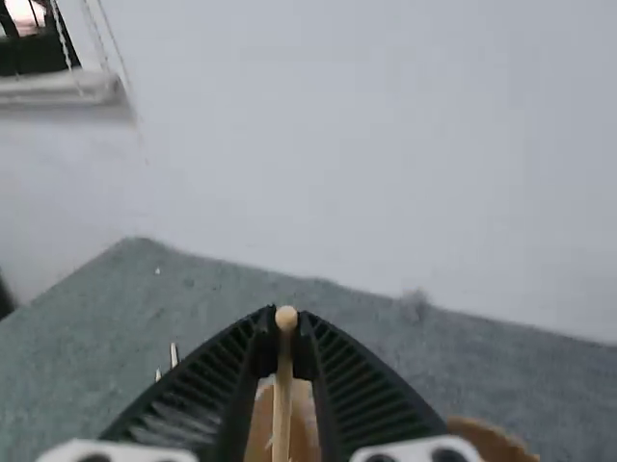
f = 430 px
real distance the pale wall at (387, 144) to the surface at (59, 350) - 43.8 cm
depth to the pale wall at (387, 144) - 41.1 cm
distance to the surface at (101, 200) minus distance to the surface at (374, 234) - 20.4 cm
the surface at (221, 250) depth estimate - 61.3 cm
